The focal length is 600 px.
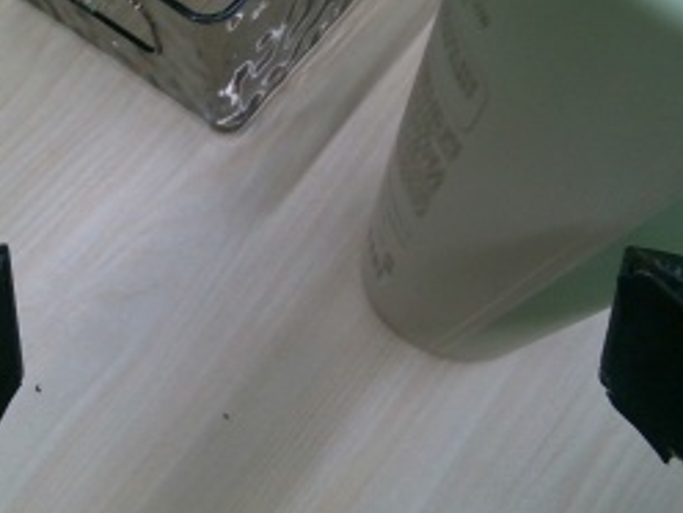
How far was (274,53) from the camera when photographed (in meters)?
0.24

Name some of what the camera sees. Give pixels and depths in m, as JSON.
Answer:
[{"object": "bottle", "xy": [568, 139], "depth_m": 0.109}]

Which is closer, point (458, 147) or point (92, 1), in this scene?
point (458, 147)

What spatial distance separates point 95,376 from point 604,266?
18.2cm

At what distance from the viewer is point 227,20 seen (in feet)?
0.63

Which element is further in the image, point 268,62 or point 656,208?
point 268,62

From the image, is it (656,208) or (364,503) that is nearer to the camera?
(656,208)

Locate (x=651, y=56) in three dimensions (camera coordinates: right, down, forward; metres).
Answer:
(0.042, -0.028, 0.088)

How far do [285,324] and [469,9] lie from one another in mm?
154

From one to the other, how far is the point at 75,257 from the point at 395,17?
0.19m

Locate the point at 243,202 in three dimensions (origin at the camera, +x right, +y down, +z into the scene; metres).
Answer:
(-0.043, -0.023, 0.254)

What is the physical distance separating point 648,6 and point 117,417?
210 millimetres

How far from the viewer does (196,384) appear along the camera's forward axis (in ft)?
0.75

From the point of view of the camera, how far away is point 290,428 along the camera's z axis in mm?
227

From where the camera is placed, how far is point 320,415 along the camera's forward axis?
23.0cm

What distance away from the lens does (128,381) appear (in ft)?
0.74

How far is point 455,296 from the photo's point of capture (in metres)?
0.18

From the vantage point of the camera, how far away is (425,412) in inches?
9.20
